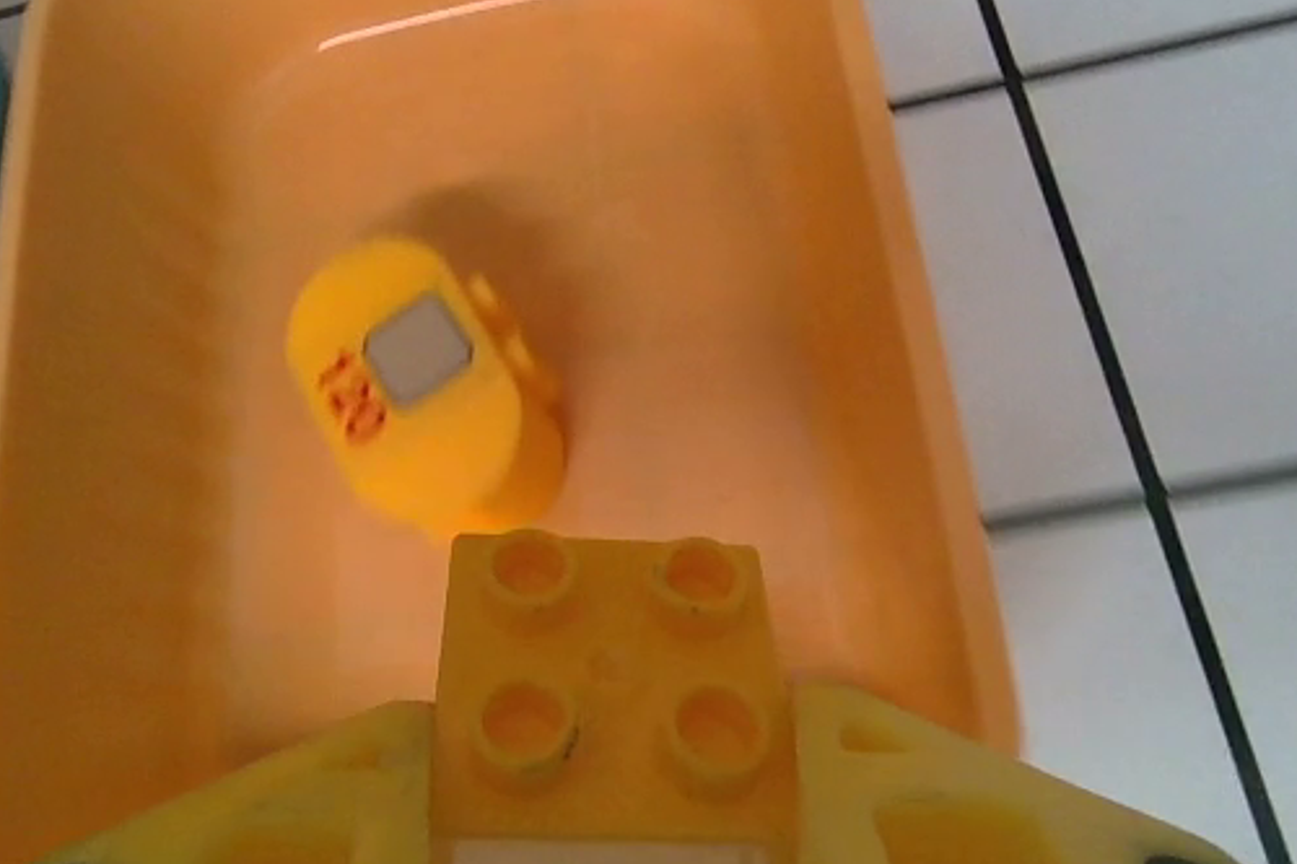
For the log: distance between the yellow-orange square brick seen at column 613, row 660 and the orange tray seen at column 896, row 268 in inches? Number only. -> 3.6
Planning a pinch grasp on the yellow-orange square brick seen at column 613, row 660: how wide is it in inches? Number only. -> 1.2
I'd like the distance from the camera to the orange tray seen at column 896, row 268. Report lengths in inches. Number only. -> 6.2
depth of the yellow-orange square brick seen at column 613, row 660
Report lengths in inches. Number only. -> 3.5
